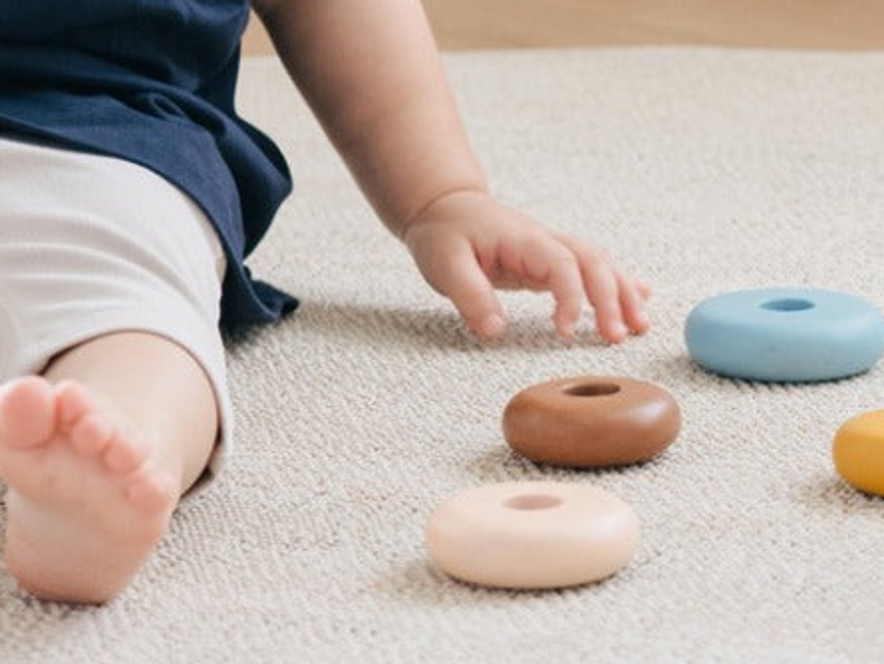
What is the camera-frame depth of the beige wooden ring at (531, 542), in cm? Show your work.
Opposite edges: (424, 537), (640, 537)
True size across the view: about 6.6 cm
Size in the image = 640 - 424 = 216 px
Focal length: about 5460 px
Depth = focal length * true size / size in the image = 5460 * 6.6 / 216 = 166.8 cm
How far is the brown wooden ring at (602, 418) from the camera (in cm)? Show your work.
Opposite edges: (501, 424), (681, 424)
True size across the view: about 5.9 cm
Size in the image = 681 - 501 = 180 px
Depth = focal length * true size / size in the image = 5460 * 5.9 / 180 = 179.0 cm
